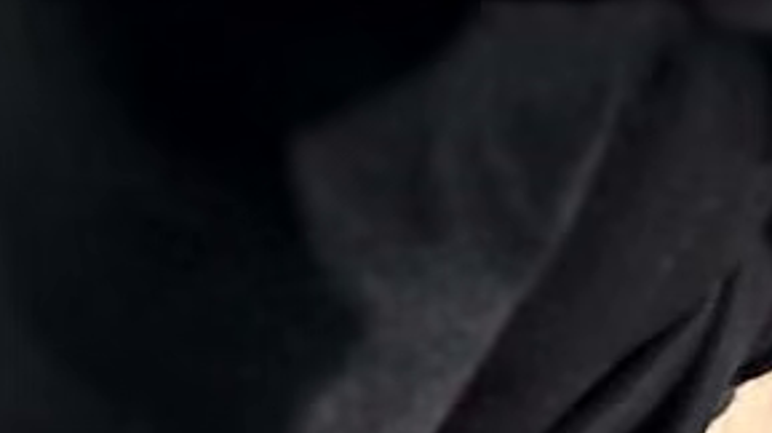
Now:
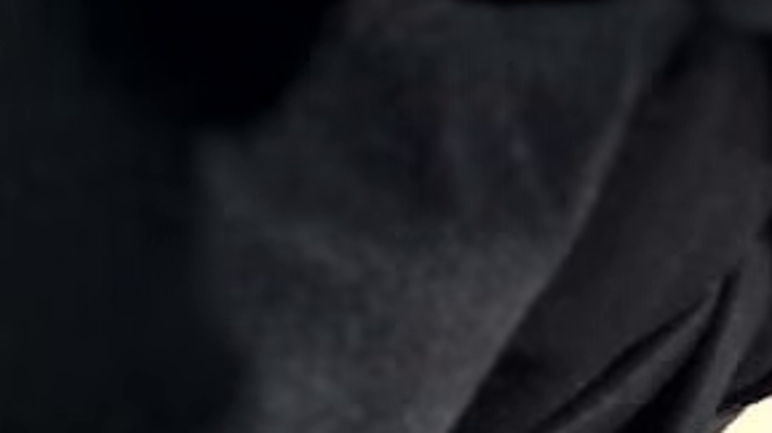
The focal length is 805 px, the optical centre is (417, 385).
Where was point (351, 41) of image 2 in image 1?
moved
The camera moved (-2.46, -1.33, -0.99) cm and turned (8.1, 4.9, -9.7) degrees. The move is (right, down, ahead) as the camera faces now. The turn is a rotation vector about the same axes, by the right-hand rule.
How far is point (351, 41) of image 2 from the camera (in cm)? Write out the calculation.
Same point in image 1: it moved, so can't triangulate
Estimated depth ≈ 5.7 cm
